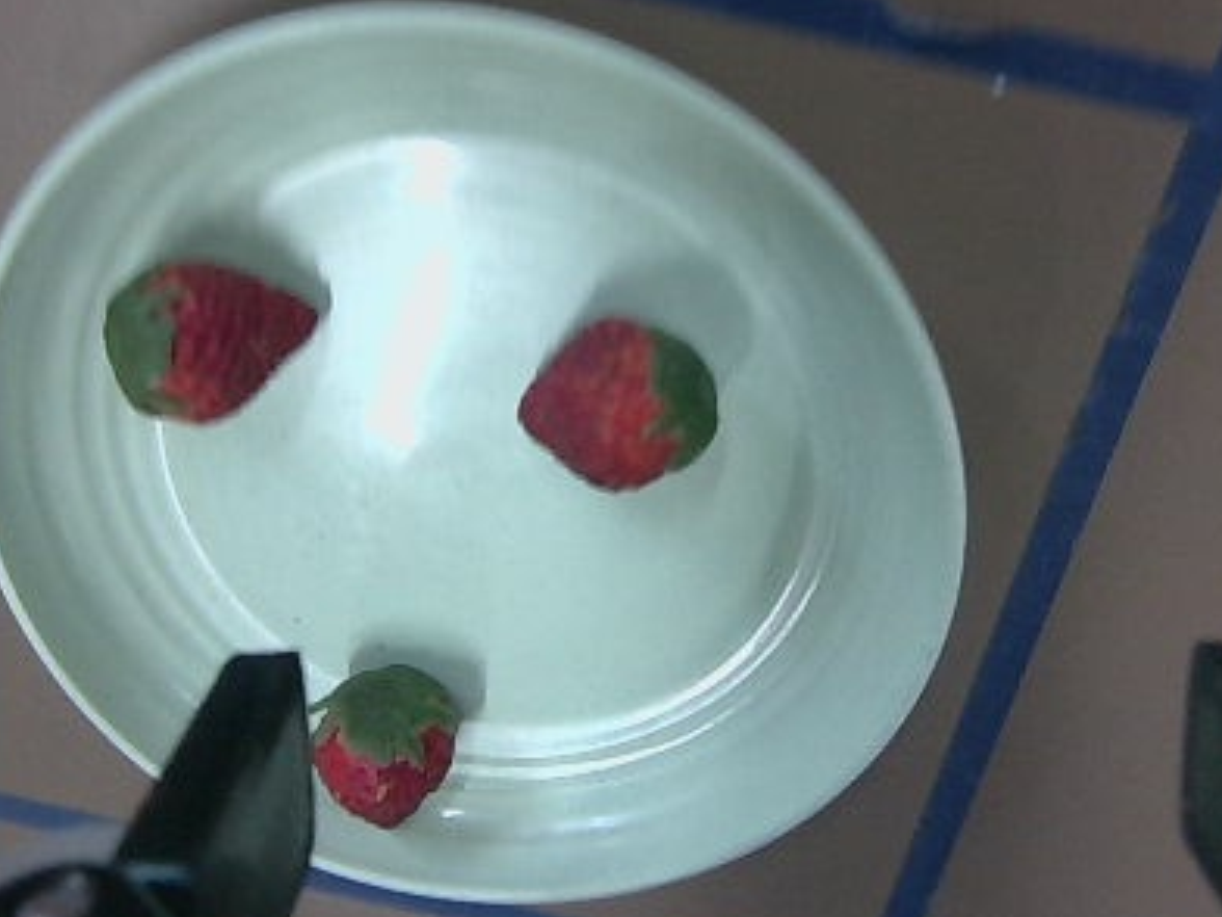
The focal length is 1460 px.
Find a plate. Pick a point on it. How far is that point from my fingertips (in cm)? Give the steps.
Where the fingertips would meet: at (744, 665), depth ≈ 15.9 cm
Plate: at (681, 659), depth ≈ 31.7 cm
Forward = object depth - fingertip depth = 31.7 - 15.9 = 15.8 cm
Right of the fingertips ≈ -0.2 cm
Down from the fingertips ≈ 3.7 cm
Straight-line distance = √(forward² + right² + down²) = √(15.8² + (-0.2)² + 3.7²) = 16.2 cm
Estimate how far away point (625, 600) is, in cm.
31.3
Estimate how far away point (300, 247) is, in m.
0.283
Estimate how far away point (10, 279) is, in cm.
27.3
